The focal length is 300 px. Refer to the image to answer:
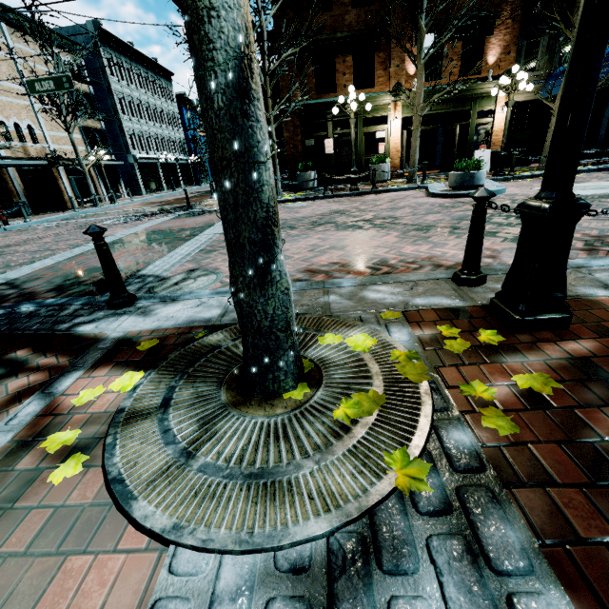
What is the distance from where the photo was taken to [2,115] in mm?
18406

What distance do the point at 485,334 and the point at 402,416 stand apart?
1.04 meters

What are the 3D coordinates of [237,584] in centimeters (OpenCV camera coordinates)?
(-22, 92, 100)

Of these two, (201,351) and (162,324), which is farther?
(162,324)

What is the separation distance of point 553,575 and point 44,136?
30272mm

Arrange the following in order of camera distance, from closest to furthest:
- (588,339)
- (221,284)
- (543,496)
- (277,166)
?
(543,496)
(588,339)
(221,284)
(277,166)

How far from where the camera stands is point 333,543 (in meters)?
1.08

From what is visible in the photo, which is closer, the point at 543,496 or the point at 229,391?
the point at 543,496

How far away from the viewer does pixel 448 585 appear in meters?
0.94

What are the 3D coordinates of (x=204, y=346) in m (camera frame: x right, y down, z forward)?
(-0.78, 0.33, 2.38)

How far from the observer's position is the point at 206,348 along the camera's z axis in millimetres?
2352

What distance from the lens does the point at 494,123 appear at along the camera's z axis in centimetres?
1493

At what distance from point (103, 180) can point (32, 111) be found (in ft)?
22.6

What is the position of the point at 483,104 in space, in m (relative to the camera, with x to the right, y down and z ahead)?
(8.70, -9.72, 14.77)

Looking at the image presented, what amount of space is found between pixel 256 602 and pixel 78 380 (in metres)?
1.97

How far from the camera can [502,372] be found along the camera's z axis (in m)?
1.83

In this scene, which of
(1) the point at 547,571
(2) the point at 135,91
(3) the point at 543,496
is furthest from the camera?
(2) the point at 135,91

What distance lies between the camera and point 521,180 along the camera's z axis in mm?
11672

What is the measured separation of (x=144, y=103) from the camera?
3238 cm

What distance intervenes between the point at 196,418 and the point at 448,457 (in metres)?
1.28

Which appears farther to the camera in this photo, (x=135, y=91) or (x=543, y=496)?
(x=135, y=91)

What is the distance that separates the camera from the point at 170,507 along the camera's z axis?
4.08 ft

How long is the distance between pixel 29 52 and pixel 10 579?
104 ft
